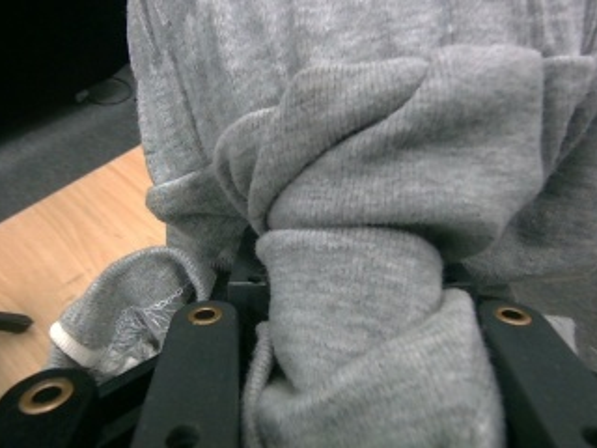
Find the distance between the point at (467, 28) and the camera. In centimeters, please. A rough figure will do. 7
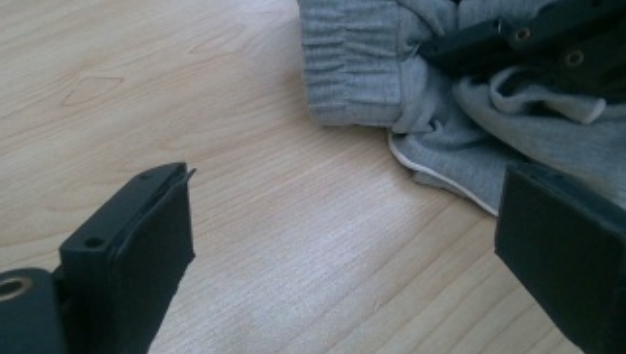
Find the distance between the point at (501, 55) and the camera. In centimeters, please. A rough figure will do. 16
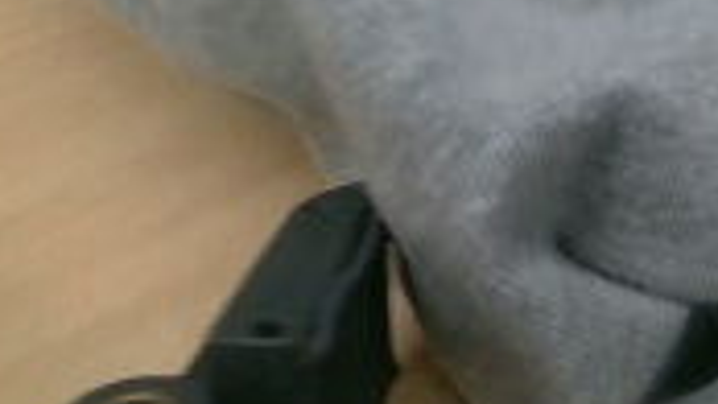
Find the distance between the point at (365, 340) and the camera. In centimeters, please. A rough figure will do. 8
